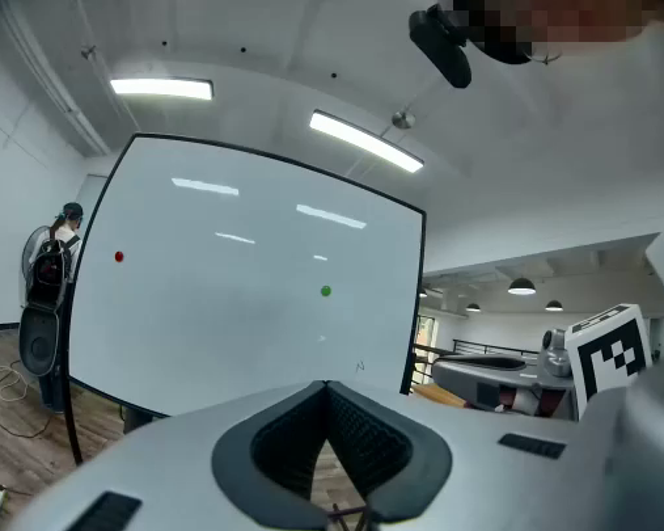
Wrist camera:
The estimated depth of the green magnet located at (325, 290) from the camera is 58.4 cm.
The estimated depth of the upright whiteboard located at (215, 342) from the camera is 45.9 cm.
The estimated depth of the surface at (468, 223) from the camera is 266.1 cm.
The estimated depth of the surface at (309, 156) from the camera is 269.1 cm.
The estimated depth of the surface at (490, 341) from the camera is 369.9 cm.
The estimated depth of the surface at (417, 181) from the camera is 282.9 cm.
